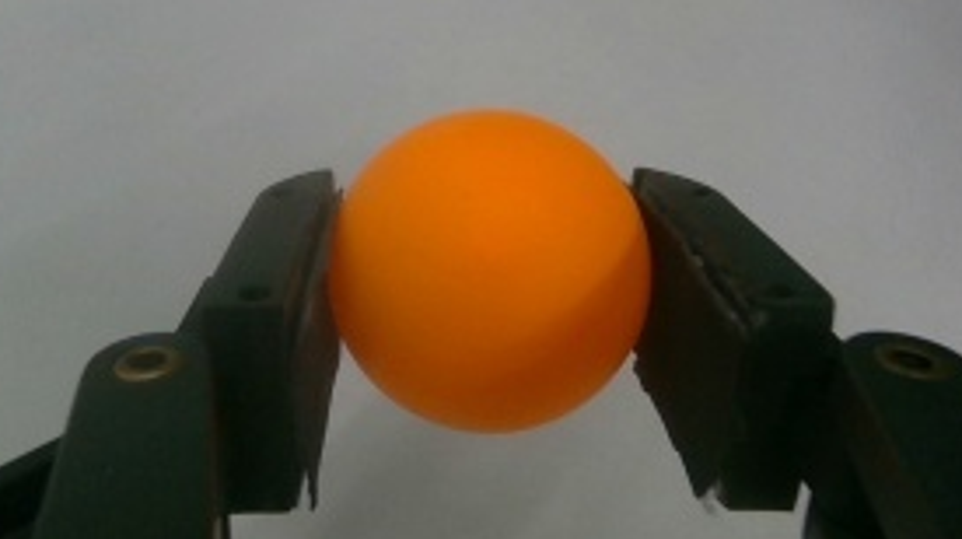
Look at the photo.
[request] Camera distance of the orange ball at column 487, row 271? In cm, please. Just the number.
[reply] 7.0
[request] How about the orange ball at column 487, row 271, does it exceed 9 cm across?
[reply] No
